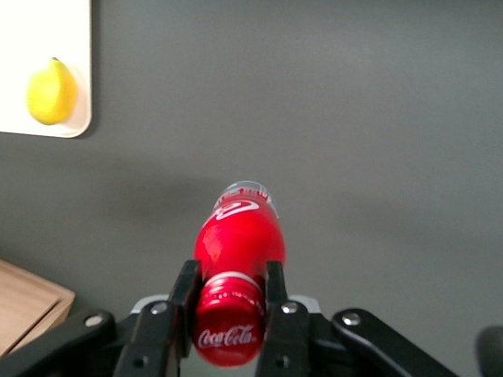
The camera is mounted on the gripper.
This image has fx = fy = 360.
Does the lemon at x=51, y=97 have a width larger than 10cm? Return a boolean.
false
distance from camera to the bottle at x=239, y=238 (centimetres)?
16.2cm
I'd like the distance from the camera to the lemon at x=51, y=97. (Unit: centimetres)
43.3cm
